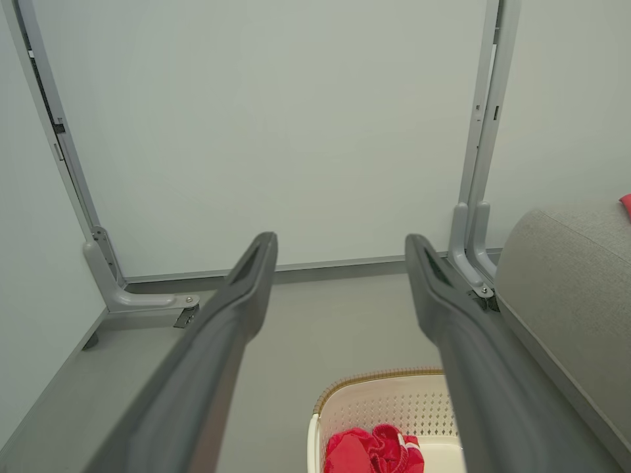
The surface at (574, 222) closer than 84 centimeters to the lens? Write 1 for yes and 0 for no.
1
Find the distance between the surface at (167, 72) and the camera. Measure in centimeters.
About 67.7 centimeters
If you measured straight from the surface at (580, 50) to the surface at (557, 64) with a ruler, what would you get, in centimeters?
About 6.4 centimeters
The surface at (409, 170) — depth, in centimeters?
About 82.5 centimeters
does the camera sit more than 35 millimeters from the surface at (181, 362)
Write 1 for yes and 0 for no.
1
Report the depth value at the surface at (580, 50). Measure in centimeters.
About 71.3 centimeters
